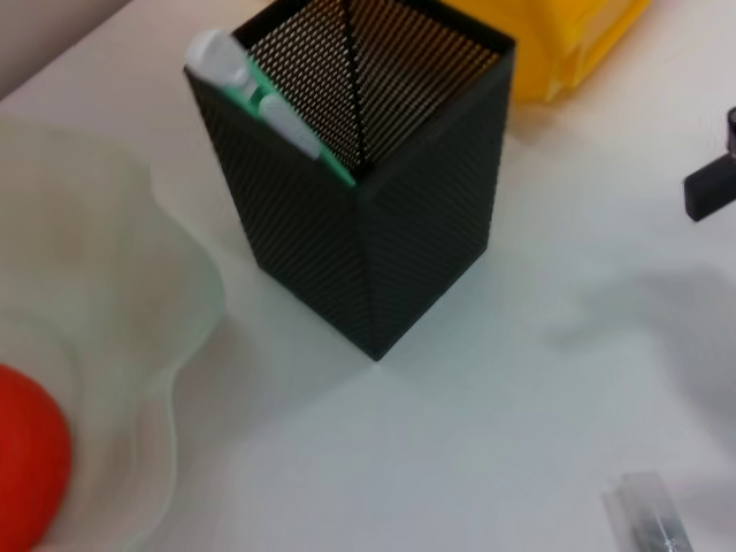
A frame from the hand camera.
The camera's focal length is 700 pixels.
Q: Does the spot at (294, 108) fall at a range of less than 50 centimeters from the camera?
(a) Yes (b) No
A: a
Q: The spot at (255, 78) is how far from the spot at (298, 44)?
(a) 3.4 centimeters (b) 6.6 centimeters
A: a
Q: need distance the spot at (384, 326) to the spot at (294, 108)
(a) 5.7 centimeters (b) 8.8 centimeters
A: b
Q: whats closer to the camera the spot at (298, 44) or the spot at (702, 248)
(a) the spot at (702, 248) (b) the spot at (298, 44)
A: b
Q: Please report the distance between the lens and the spot at (384, 326).
(a) 25.5 centimeters (b) 11.4 centimeters (c) 7.6 centimeters (d) 17.0 centimeters
A: a
